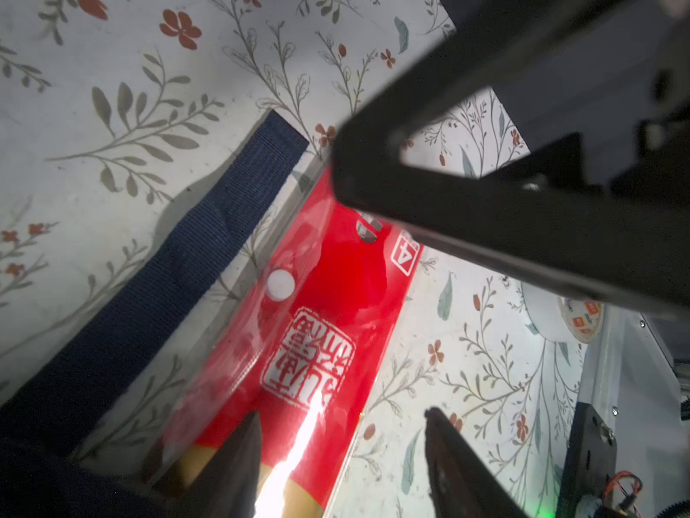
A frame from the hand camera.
The point at (290, 337) sits 12.8cm from the camera.
From the viewpoint of this photo, the point at (251, 298) is 12.3cm away.
The direct distance between the point at (644, 323) and the point at (233, 182) works out to 53.8cm.
Seen from the camera, the point at (460, 177) lies at a depth of 4.8cm.
Comparing the point at (490, 146) and the point at (644, 323), the more distant object is the point at (644, 323).
Of the point at (233, 182) and the point at (461, 285), the one in front from the camera's view is the point at (233, 182).
